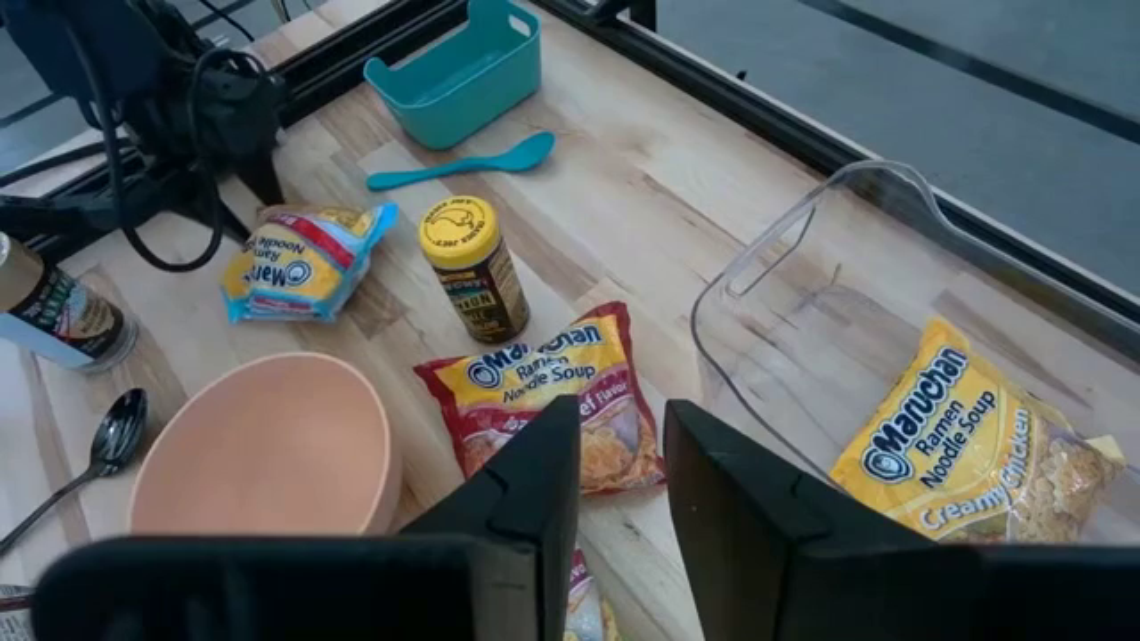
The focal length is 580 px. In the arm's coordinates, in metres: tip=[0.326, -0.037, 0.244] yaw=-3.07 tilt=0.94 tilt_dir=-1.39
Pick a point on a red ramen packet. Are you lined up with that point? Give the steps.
Red ramen packet: at (492, 389)
Where the gripper would land if lowered straight down: (657, 603)
Gap right in the image ~ -0.089 m
Gap up in the image ~ 0.114 m
Image right, in the arm's axes = (cos(yaw), sin(yaw)) = (cos(-3.07), sin(-3.07)) = (-0.997, -0.072)
Image up, in the arm's axes = (-sin(yaw), cos(yaw)) = (0.072, -0.997)
Move = gap right * image right + gap up * image up = -0.089 * (-0.997, -0.072) + 0.114 * (0.072, -0.997) = (0.097, -0.107) m
New position = tip + move = (0.326, -0.037) + (0.097, -0.107) = (0.423, -0.144) m
Length of the move = sqrt(0.097**2 + (-0.107)**2) = 0.144 m
Lined up (within 0.02 m)? 0.144 >= 0.02, so no
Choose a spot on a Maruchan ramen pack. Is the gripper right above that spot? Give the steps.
Maruchan ramen pack: at (968, 462)
Where the gripper would land if lowered straight down: (657, 603)
Gap right in the image ~ 0.158 m
Gap up in the image ~ 0.053 m
Image right, in the arm's axes = (cos(yaw), sin(yaw)) = (cos(-3.07), sin(-3.07)) = (-0.997, -0.072)
Image up, in the arm's axes = (-sin(yaw), cos(yaw)) = (0.072, -0.997)
Move = gap right * image right + gap up * image up = 0.158 * (-0.997, -0.072) + 0.053 * (0.072, -0.997) = (-0.154, -0.064) m
New position = tip + move = (0.326, -0.037) + (-0.154, -0.064) = (0.172, -0.101) m
Length of the move = sqrt((-0.154)**2 + (-0.064)**2) = 0.167 m
Lined up (within 0.02 m)? 0.167 >= 0.02, so no
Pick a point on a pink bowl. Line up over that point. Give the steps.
Pink bowl: at (271, 462)
Where the gripper would land if lowered straight down: (657, 603)
Gap right in the image ~ -0.243 m
Gap up in the image ~ 0.084 m
Image right, in the arm's axes = (cos(yaw), sin(yaw)) = (cos(-3.07), sin(-3.07)) = (-0.997, -0.072)
Image up, in the arm's axes = (-sin(yaw), cos(yaw)) = (0.072, -0.997)
Move = gap right * image right + gap up * image up = -0.243 * (-0.997, -0.072) + 0.084 * (0.072, -0.997) = (0.248, -0.066) m
New position = tip + move = (0.326, -0.037) + (0.248, -0.066) = (0.574, -0.103) m
Length of the move = sqrt(0.248**2 + (-0.066)**2) = 0.257 m
Already lined up (within 0.02 m)? 0.257 >= 0.02, so no
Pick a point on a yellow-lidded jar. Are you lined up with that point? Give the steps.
Yellow-lidded jar: at (460, 237)
Where the gripper would land if lowered straight down: (657, 603)
Gap right in the image ~ -0.096 m
Gap up in the image ~ 0.181 m
Image right, in the arm's axes = (cos(yaw), sin(yaw)) = (cos(-3.07), sin(-3.07)) = (-0.997, -0.072)
Image up, in the arm's axes = (-sin(yaw), cos(yaw)) = (0.072, -0.997)
Move = gap right * image right + gap up * image up = -0.096 * (-0.997, -0.072) + 0.181 * (0.072, -0.997) = (0.109, -0.174) m
New position = tip + move = (0.326, -0.037) + (0.109, -0.174) = (0.435, -0.211) m
Length of the move = sqrt(0.109**2 + (-0.174)**2) = 0.205 m
Lined up (within 0.02 m)? 0.205 >= 0.02, so no
